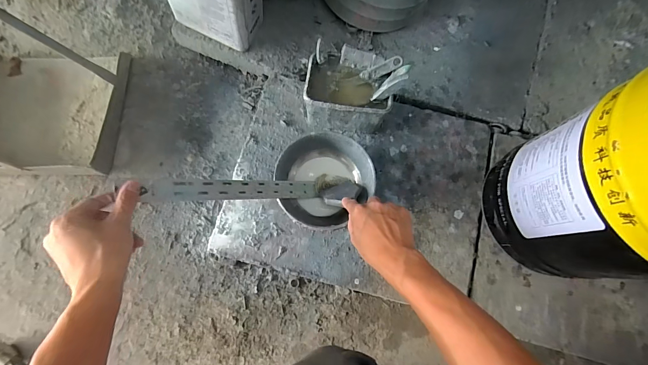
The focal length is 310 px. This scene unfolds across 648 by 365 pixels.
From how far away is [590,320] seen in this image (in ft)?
1.842

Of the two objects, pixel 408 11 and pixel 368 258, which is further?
pixel 408 11

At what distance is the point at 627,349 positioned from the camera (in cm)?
55.2

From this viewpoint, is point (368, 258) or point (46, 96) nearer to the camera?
point (368, 258)

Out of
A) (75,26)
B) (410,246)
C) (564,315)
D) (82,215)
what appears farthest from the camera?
(75,26)

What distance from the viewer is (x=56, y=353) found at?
247 millimetres

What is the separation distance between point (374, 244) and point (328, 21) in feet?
1.753

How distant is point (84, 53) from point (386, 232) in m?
0.750

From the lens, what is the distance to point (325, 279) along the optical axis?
0.564 metres

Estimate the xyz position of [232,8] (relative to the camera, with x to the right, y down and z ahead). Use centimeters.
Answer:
(-15.6, -29.6, 52.6)

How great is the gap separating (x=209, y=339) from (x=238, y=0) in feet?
2.029

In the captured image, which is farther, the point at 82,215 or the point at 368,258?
the point at 368,258

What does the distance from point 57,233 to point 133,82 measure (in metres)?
0.497

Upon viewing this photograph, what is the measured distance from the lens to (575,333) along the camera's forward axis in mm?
553

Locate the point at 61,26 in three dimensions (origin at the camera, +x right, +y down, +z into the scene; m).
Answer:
(-0.567, -0.336, 0.667)

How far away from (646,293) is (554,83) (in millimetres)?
438

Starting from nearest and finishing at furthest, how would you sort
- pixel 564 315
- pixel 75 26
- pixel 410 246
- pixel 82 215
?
pixel 82 215, pixel 410 246, pixel 564 315, pixel 75 26

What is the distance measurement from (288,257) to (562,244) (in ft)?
1.723

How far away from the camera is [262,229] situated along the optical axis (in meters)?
0.580

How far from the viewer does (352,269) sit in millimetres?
568

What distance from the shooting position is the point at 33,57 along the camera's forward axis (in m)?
0.661

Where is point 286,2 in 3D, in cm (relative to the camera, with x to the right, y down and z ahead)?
(-8.5, -40.3, 69.5)

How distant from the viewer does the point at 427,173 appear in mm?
620
